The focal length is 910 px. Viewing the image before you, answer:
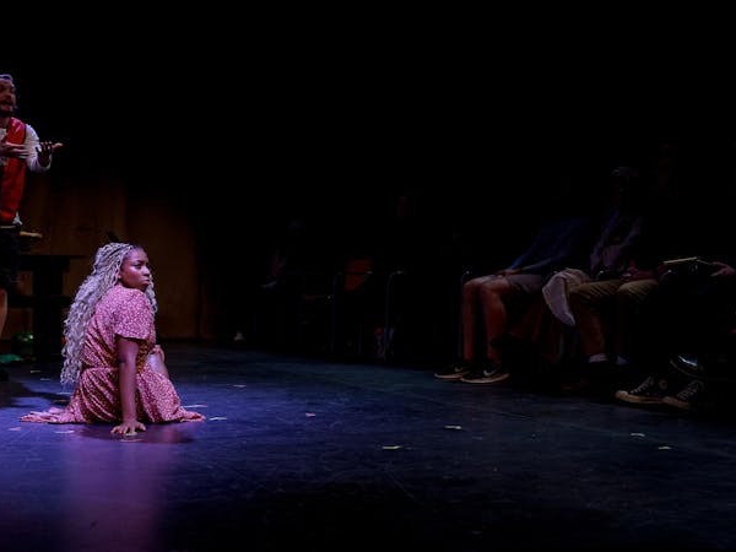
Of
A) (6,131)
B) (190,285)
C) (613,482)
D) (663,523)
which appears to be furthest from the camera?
(190,285)

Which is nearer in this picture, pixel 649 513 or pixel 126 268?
pixel 649 513

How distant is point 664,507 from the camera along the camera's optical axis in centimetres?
203

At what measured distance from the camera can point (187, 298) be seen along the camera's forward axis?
30.5 ft

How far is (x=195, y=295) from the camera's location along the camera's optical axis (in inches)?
368

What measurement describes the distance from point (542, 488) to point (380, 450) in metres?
0.66

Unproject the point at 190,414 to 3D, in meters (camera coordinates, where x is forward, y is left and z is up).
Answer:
(3.42, 0.66, -0.52)

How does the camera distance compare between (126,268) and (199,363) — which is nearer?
(126,268)

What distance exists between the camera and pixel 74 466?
7.88 ft

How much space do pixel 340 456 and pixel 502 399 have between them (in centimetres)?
172

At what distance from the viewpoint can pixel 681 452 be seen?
281cm

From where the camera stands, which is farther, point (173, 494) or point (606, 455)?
point (606, 455)

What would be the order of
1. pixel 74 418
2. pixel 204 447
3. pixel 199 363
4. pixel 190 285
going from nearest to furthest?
pixel 204 447 < pixel 74 418 < pixel 199 363 < pixel 190 285

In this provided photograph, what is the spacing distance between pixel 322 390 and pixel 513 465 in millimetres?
2063

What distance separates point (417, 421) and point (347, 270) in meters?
4.55

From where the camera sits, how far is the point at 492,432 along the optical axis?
10.4 ft

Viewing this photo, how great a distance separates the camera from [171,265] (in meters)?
9.22

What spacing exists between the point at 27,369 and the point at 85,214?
359cm

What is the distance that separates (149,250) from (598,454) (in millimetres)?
6955

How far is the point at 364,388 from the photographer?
463 centimetres

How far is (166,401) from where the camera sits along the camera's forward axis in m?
3.34

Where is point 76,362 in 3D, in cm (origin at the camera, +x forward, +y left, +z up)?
(339, 108, -32)

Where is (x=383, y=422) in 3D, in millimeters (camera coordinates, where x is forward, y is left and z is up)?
(3380, -57, -544)
